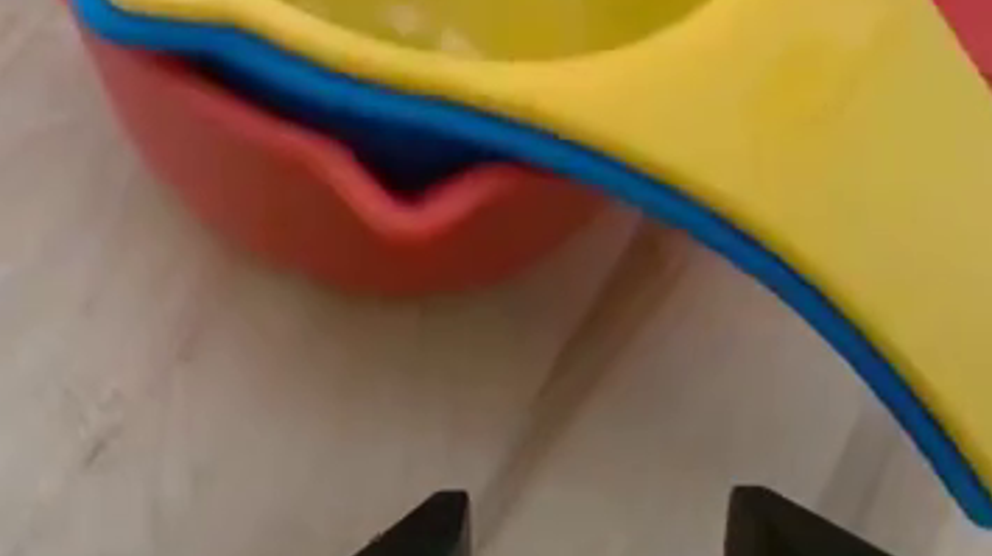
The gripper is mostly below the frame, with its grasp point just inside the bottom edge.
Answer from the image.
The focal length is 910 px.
**Question:** Does the end effector need a leftward or rightward shift to align with the yellow handle located at 934,236?
**Answer:** right

**Question:** From the wrist camera's point of view, how high or low is the yellow handle located at 934,236 relative to the gripper's aim?
**Answer:** 38 millimetres up

